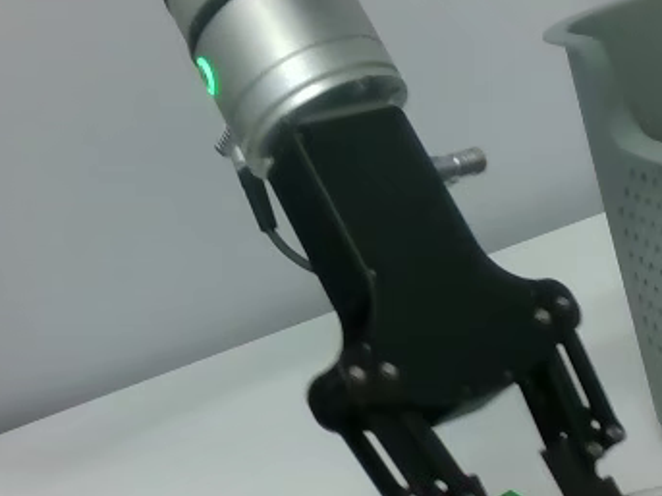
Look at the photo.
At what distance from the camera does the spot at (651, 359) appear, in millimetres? 520 millimetres
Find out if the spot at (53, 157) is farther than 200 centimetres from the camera no
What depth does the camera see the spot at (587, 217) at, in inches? 36.4 inches
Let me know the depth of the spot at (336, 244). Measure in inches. 14.8 inches
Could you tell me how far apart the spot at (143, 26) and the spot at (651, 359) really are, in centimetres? 44.0 centimetres
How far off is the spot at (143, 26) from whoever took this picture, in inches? 31.6 inches
